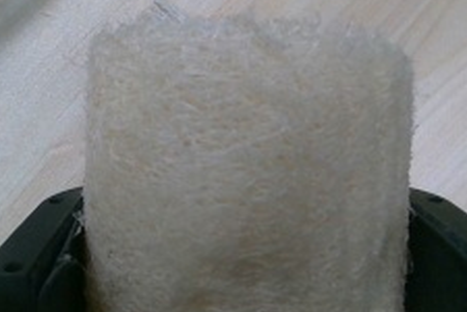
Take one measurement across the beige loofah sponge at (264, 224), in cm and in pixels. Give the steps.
Real size ≈ 5.6 cm
Edges: (86, 224), (405, 224)
Size in the image = 405 - 86 = 319 px
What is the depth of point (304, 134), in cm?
6.6
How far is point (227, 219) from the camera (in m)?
0.068
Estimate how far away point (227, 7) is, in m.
0.155
